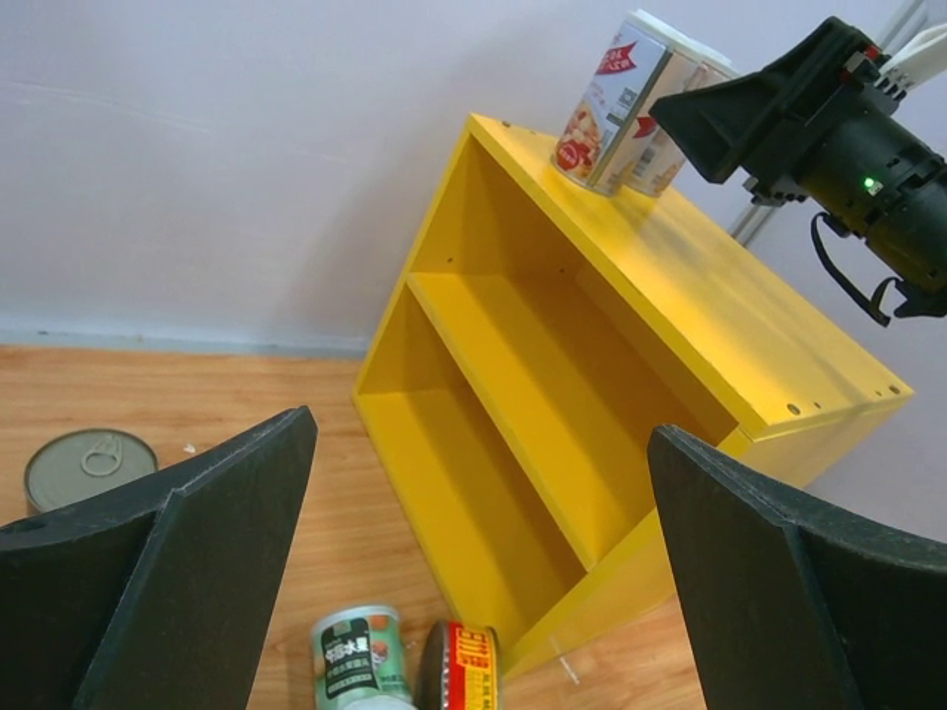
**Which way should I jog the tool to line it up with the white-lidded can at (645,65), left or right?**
right

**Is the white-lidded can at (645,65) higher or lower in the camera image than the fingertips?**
higher

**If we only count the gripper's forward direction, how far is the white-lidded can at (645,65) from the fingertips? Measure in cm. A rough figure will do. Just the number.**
35

